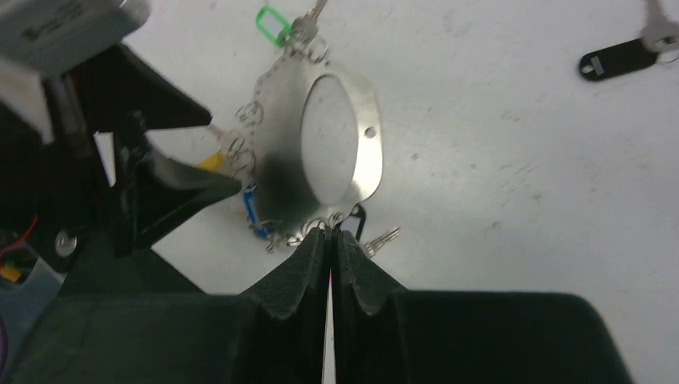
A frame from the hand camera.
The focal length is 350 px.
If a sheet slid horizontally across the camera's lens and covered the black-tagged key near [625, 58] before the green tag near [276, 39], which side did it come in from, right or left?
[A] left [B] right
[B]
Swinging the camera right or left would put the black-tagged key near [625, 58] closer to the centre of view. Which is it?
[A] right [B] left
[A]
